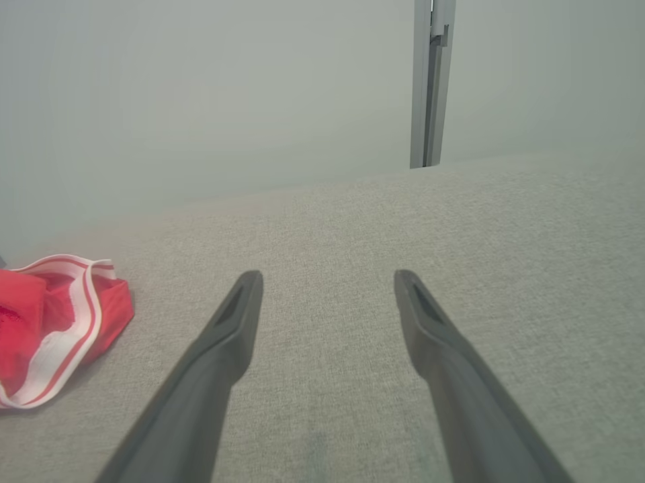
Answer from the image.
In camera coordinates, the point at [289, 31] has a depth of 54 cm.
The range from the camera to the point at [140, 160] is 63 cm.
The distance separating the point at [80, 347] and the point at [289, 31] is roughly 54 cm.
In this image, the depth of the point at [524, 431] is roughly 5 cm.
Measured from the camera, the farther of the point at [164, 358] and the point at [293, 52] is the point at [293, 52].
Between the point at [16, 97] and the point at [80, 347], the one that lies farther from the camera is the point at [16, 97].
